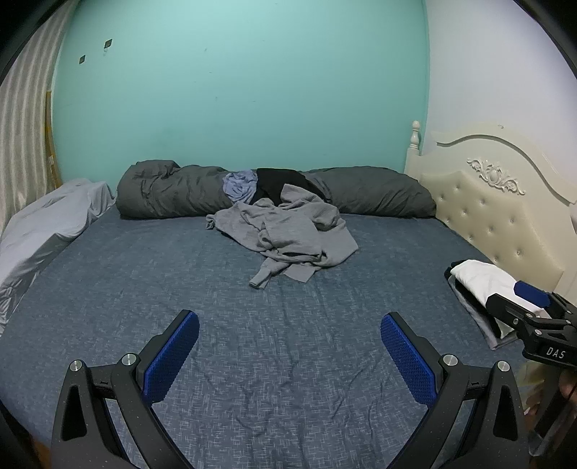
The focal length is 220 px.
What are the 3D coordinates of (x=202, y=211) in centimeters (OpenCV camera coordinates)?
(-40.8, -15.7, 97.5)

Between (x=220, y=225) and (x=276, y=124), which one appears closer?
(x=220, y=225)

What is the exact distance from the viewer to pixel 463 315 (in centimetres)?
52.9

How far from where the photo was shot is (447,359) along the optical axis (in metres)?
0.063

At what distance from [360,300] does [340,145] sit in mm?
1049

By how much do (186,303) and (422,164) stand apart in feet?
4.909

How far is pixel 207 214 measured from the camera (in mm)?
992

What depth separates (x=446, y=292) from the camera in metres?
0.634

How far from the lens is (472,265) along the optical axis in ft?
1.939

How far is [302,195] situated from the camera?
950 millimetres

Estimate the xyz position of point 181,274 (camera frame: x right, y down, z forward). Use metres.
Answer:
(-0.346, 0.091, 0.651)

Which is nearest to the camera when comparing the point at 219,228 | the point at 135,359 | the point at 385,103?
the point at 135,359

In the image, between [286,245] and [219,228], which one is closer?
[286,245]

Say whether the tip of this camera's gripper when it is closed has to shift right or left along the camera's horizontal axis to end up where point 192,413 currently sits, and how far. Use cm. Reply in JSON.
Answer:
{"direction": "left", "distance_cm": 18.5}

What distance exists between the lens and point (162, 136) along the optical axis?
110.1 cm

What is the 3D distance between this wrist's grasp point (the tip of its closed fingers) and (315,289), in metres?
0.533

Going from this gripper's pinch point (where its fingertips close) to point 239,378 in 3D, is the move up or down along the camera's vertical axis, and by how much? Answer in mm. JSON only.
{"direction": "down", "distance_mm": 245}

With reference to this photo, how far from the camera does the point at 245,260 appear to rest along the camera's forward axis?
74.1cm

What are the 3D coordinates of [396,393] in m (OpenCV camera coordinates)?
(0.230, 0.317, 0.361)

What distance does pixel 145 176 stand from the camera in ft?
3.058

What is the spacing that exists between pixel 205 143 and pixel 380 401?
1.436 metres

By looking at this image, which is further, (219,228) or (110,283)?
(219,228)

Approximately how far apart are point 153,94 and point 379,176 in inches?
58.19

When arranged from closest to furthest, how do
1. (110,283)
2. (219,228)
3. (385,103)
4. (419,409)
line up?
(419,409) → (110,283) → (219,228) → (385,103)

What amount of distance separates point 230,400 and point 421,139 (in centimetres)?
174.3

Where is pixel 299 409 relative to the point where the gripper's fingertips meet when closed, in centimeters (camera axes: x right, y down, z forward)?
(1.9, 28.0, 21.3)

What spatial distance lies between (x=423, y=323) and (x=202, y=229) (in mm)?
891
